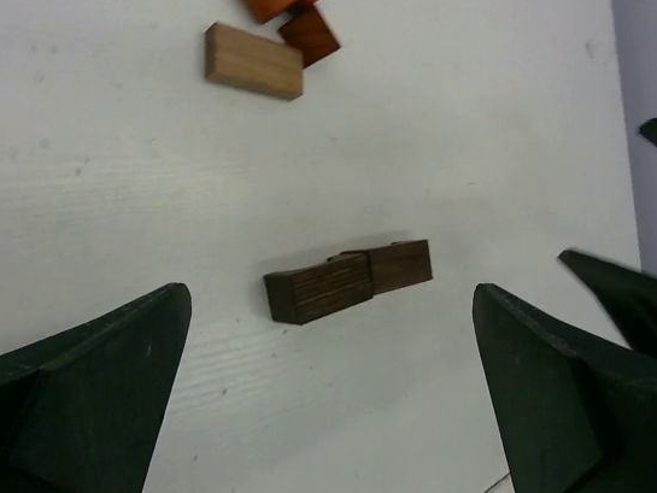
The z-distance from the camera to the spot at (295, 435) is 297 mm.
Measured in 3D, the distance from the spot at (24, 226) to the tan block @ (254, 62) is 150 mm.
The estimated depth of the tan block @ (254, 62) from the camera is 278 mm.
Comparing the spot at (317, 239) with the spot at (21, 276), the object at greater depth is the spot at (317, 239).
Measured from the camera, the farther of the spot at (238, 330) and the spot at (405, 327) is the spot at (405, 327).
The photo places the spot at (51, 323) at a depth of 219 mm.
